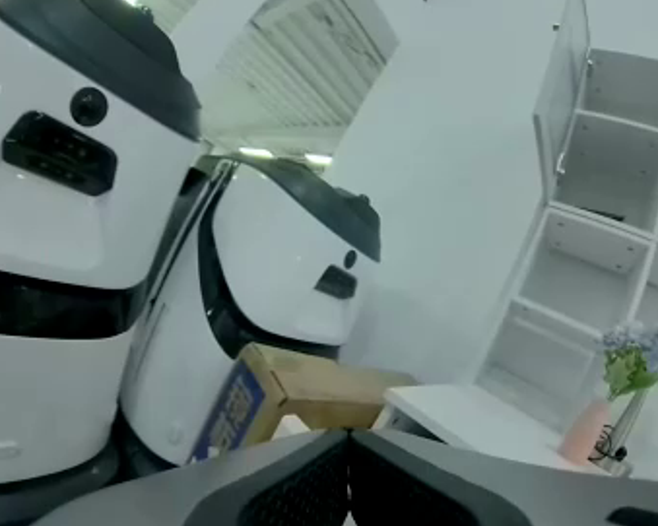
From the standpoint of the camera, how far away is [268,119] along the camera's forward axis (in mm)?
4125

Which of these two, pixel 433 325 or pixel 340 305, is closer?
pixel 340 305

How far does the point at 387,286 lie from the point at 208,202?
27.27 inches

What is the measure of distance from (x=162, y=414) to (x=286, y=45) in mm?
2951

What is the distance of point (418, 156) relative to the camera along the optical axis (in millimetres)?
1211

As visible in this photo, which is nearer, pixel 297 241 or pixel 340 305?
pixel 297 241

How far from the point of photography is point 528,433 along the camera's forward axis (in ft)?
1.421

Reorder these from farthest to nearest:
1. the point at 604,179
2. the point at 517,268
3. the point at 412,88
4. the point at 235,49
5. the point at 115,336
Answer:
1. the point at 235,49
2. the point at 412,88
3. the point at 604,179
4. the point at 517,268
5. the point at 115,336

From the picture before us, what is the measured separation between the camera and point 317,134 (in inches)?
150.72

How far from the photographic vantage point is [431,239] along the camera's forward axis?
1049mm

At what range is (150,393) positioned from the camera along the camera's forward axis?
2.032 feet

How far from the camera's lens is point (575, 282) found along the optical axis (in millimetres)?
677

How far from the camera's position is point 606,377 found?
1.158ft

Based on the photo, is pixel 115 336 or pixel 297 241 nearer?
pixel 115 336

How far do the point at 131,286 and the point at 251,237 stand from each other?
0.271 meters

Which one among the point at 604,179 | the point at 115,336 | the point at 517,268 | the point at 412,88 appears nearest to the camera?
the point at 115,336

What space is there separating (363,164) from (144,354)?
1.208 m

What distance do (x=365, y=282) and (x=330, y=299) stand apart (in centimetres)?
14.4

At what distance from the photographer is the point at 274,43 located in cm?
241.6

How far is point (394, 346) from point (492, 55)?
1418mm

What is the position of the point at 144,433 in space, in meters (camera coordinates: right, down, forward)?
(-0.467, 0.418, 0.601)

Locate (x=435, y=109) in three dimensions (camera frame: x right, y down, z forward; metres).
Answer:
(0.485, -0.719, 1.237)

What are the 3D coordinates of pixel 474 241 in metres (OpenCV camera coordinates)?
(0.500, -0.078, 0.943)
